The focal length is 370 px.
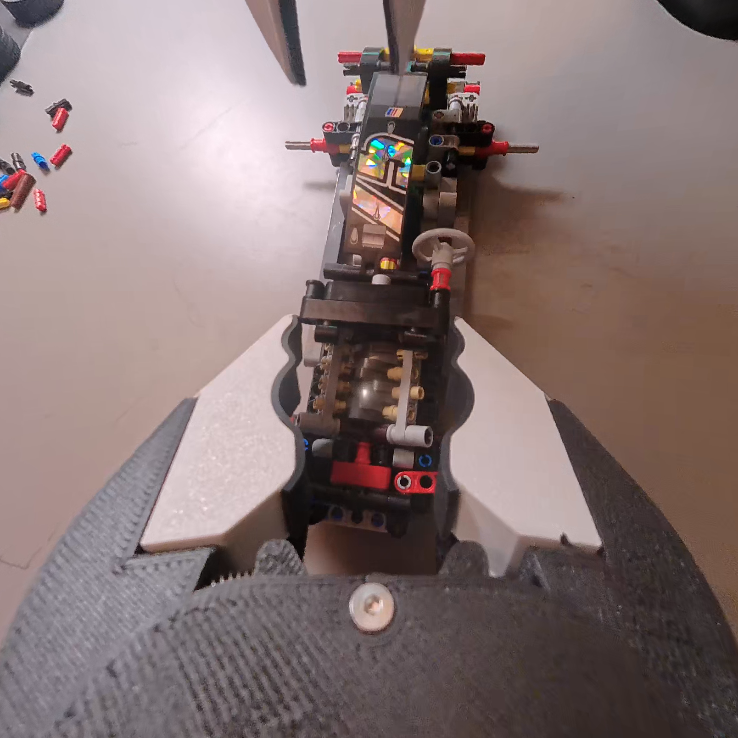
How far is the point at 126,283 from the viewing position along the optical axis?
21.1cm

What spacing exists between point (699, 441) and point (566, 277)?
0.090 m

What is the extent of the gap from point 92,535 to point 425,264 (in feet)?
0.412

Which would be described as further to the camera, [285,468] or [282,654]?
[285,468]

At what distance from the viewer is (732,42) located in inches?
8.05

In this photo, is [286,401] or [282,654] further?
[286,401]

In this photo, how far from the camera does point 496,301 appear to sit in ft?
0.599

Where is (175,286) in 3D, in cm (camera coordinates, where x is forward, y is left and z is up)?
(20.7, 10.9, 4.7)

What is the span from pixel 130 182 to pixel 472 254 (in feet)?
0.733

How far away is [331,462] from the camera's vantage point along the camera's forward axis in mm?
144

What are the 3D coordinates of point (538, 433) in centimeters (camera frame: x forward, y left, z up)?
(8.3, -3.8, -1.4)

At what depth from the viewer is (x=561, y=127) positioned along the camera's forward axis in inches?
8.03

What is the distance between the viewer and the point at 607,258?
0.181m

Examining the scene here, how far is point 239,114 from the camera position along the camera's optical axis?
235mm

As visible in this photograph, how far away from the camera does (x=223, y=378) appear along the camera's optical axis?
0.327ft

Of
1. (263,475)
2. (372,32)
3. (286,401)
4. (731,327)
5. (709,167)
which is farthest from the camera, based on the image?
(372,32)

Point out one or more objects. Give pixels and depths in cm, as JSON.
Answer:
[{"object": "car chassis", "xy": [382, 294], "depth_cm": 13.4}, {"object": "table", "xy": [602, 342], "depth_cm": 17.1}]

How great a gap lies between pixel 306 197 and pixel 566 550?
8.31 inches
